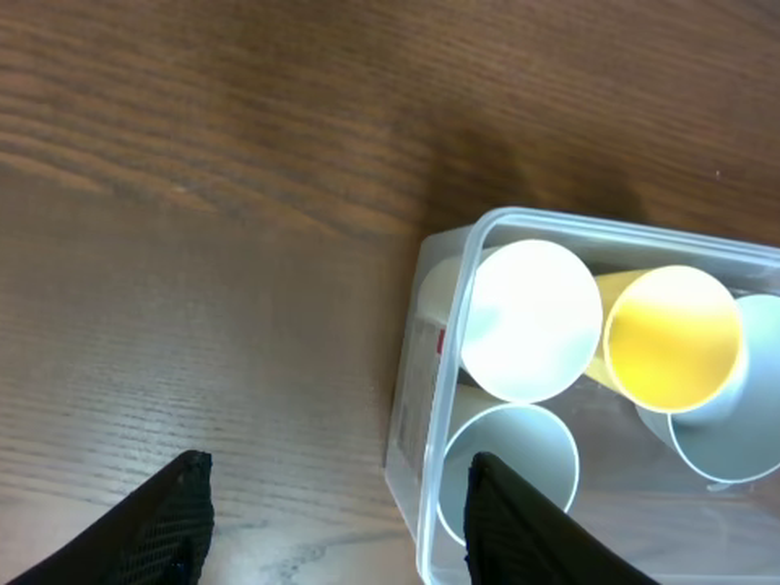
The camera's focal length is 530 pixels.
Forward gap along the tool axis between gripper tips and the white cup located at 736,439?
20.2 cm
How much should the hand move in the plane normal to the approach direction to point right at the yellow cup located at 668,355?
18.6 cm right; 8.6 cm down
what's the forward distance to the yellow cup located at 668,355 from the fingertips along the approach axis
17.4 cm
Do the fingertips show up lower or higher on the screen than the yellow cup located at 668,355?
lower
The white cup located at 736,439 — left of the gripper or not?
no
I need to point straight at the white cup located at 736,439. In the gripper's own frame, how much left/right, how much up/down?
27.3 cm right; 17.1 cm down
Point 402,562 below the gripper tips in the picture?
yes
